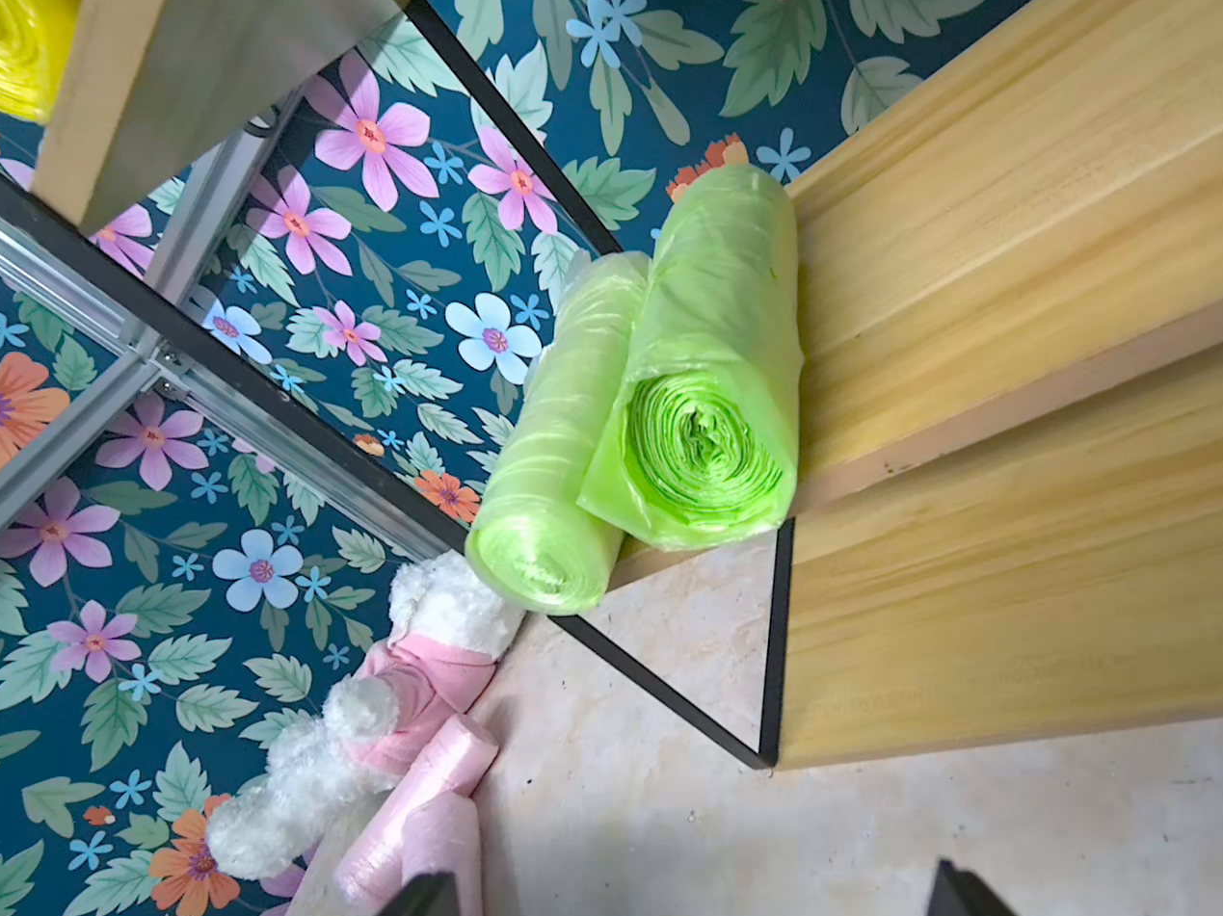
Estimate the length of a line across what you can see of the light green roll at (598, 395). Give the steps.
Real span ~ 12.6 cm
Edge pixels: (521, 603), (646, 269)
Apparent span = sqrt((646 - 521)**2 + (603 - 269)**2) = 357 px
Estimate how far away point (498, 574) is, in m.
0.21
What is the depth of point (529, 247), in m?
0.51
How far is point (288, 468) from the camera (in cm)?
76.9
